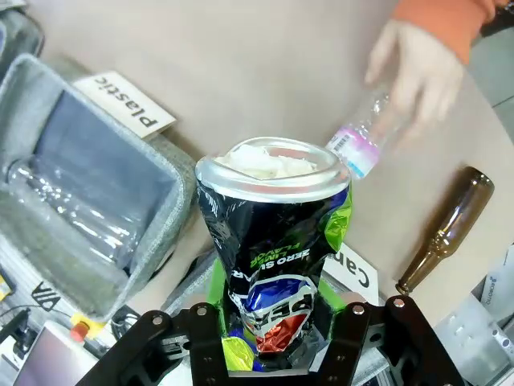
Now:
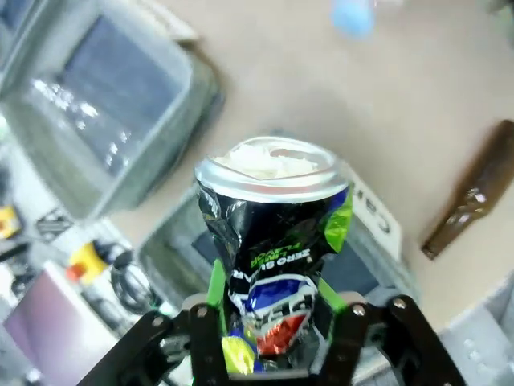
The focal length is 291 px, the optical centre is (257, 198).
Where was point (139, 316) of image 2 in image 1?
hidden
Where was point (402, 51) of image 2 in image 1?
[362, 117]
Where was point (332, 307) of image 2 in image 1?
on the gripper
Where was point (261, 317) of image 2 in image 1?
moved
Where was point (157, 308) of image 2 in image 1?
hidden
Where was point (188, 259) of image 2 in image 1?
hidden
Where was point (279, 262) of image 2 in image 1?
moved
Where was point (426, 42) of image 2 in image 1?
[384, 101]
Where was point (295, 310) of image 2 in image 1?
moved
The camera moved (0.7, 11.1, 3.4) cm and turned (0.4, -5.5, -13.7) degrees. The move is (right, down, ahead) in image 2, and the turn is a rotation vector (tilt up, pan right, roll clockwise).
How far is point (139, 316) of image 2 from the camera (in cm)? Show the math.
Same point in image 1: hidden, so can't triangulate
Depth: about 60.7 cm
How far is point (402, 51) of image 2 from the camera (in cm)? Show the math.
Same point in image 1: (362, 117)
Lens distortion: too large to triangulate
Depth: about 27.4 cm
